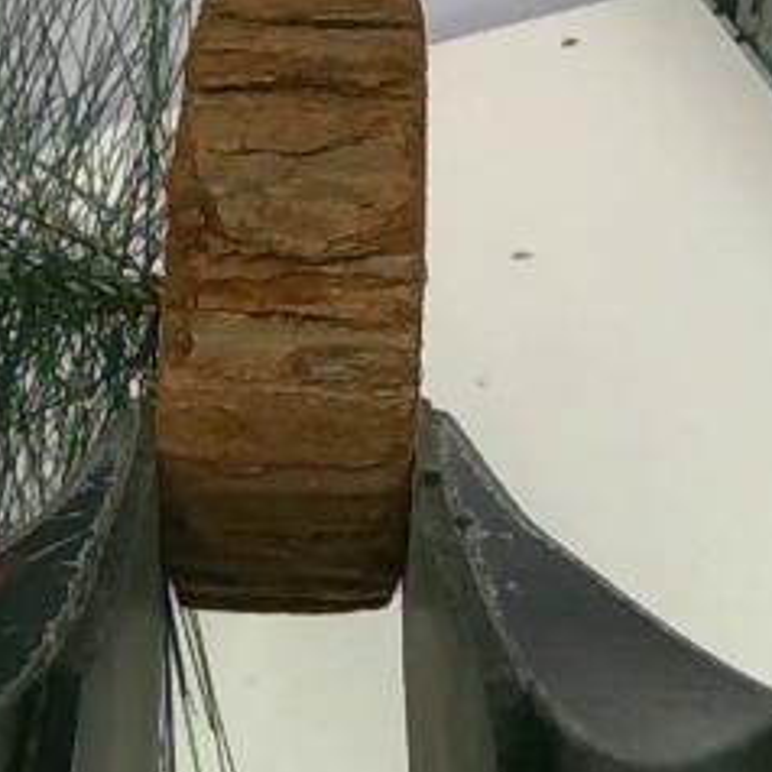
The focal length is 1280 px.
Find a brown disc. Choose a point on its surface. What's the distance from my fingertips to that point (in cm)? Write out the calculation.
Where the fingertips would meet: at (295, 436), depth ≈ 14.9 cm
Brown disc: at (296, 270), depth ≈ 12.3 cm
Forward = object depth - fingertip depth = 12.3 - 14.9 = -2.6 cm
Right of the fingertips ≈ 0.1 cm
Down from the fingertips ≈ -1.9 cm
Distance = √(forward² + right² + down²) = √((-2.6)² + 0.1² + (-1.9)²) = 3.2 cm
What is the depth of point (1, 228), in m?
0.162
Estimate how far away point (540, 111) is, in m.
0.763
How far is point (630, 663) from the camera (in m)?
0.078
